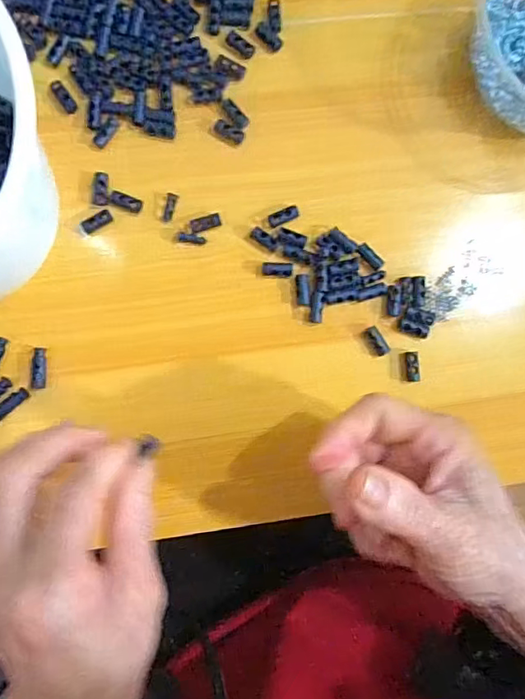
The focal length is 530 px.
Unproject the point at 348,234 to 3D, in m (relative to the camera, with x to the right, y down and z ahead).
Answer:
(0.051, -0.069, 0.318)

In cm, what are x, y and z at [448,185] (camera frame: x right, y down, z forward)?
(11.5, -10.1, 32.8)

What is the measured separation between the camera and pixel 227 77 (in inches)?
12.52

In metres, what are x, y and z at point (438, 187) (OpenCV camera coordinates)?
(0.109, -0.101, 0.328)

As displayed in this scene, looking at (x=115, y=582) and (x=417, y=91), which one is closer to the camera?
(x=115, y=582)

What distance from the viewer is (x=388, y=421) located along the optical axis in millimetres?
255

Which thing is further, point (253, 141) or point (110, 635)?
point (253, 141)

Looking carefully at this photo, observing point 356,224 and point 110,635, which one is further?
point 356,224

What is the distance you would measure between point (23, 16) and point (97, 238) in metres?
0.14

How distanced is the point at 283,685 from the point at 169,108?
0.36m

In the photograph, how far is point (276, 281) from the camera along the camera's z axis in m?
0.32

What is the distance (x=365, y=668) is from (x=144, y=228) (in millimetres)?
295

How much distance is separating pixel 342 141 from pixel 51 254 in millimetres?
187

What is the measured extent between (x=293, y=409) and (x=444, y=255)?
0.432 feet

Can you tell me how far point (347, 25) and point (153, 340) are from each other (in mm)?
225

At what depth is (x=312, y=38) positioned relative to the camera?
12.71 inches

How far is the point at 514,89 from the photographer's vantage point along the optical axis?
1.026 feet

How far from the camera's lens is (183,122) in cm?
31.6

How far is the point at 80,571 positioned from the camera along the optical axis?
0.657 ft

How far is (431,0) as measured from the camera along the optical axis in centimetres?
33.3

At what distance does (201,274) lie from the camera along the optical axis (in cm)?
31.6
